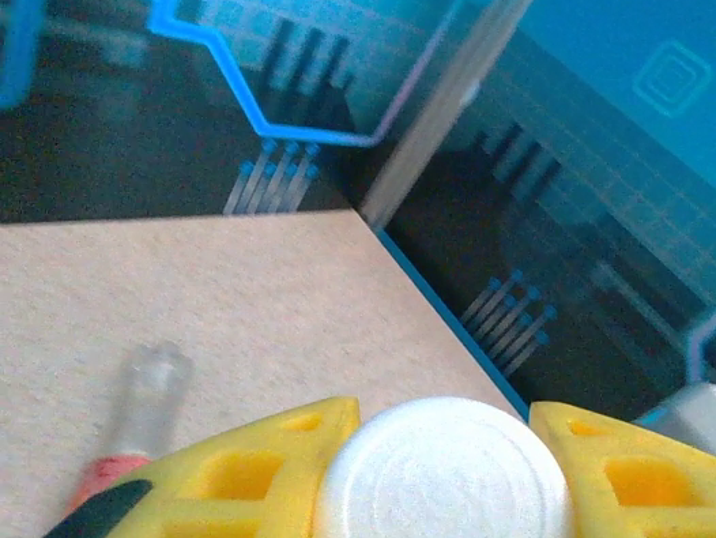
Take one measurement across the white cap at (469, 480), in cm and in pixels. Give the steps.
True span ≈ 3.0 cm
Edge pixels: (324, 480), (564, 480)
Span in the image = 564 - 324 = 240 px
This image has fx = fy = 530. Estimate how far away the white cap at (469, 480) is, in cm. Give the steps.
Depth = focal length · true span / span in the image = 530 · 3.0 / 240 = 6.6 cm
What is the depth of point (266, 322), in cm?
64.4
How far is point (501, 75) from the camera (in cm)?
80.1
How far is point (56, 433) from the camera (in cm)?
43.2
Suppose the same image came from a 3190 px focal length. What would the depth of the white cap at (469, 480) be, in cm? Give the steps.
Depth = focal length · true span / span in the image = 3190 · 3.0 / 240 = 39.9 cm
